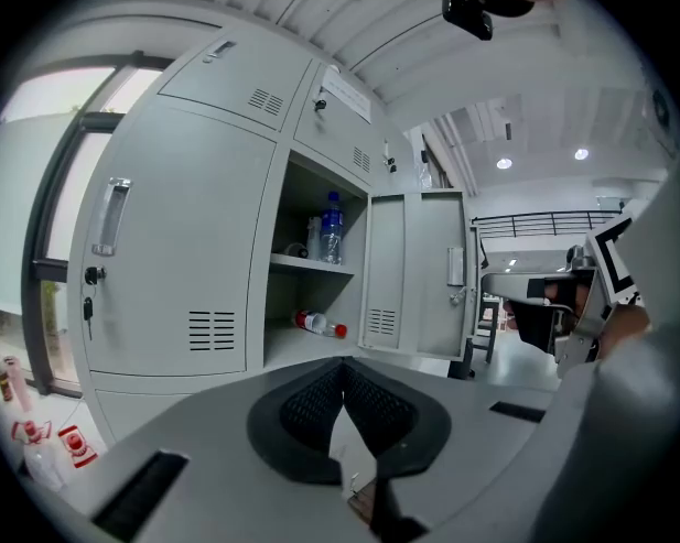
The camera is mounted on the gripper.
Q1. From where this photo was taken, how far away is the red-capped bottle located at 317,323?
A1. approx. 523 millimetres

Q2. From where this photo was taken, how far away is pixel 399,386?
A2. approx. 69 millimetres

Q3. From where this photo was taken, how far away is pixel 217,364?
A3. approx. 202 millimetres

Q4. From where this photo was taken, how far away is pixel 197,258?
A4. approx. 195 millimetres

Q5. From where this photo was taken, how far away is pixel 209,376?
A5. approx. 191 millimetres

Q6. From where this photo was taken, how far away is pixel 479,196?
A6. approx. 4716 millimetres

